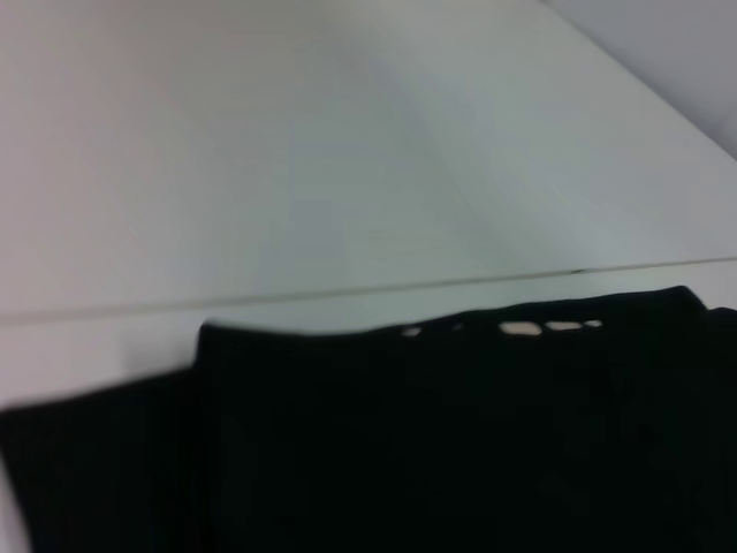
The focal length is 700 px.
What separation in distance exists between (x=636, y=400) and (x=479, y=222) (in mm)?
176

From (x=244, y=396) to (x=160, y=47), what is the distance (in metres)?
0.359

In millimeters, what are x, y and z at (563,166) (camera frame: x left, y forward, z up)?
(-200, 696, 113)

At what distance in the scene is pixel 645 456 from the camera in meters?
0.423

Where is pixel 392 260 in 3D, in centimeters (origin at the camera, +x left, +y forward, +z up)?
(-2.1, 46.9, 1.3)

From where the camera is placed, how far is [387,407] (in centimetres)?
35.6

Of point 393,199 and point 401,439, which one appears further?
point 393,199

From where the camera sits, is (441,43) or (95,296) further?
(441,43)

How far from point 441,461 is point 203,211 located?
0.681ft

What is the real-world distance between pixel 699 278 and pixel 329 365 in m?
0.435

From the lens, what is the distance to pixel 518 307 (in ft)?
1.601

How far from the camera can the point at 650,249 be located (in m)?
0.642

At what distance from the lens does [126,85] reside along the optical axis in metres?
0.499

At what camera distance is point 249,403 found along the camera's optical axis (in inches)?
12.07

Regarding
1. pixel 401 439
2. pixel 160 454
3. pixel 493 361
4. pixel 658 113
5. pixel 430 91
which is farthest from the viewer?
pixel 658 113

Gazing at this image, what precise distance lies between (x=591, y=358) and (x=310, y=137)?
0.864 feet

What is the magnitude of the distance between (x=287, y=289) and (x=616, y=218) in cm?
38.3

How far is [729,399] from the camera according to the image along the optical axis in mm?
497

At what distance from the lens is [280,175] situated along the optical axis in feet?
1.615

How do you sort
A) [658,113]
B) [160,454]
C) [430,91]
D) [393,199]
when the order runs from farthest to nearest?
[658,113] → [430,91] → [393,199] → [160,454]

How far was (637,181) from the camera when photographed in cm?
74.6

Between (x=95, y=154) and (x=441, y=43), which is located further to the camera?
(x=441, y=43)

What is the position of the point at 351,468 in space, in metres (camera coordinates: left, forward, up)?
(0.004, 0.319, -0.085)
